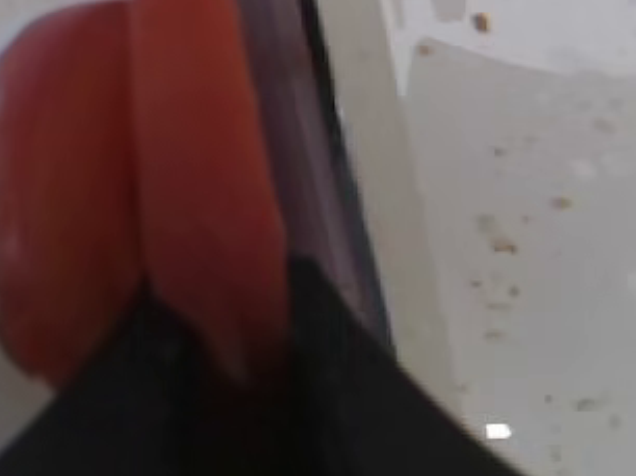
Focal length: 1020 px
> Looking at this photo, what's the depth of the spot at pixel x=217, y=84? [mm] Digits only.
96
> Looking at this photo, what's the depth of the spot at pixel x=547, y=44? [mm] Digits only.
154
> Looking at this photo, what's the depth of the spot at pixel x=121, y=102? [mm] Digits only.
108
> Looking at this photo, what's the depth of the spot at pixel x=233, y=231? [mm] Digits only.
95
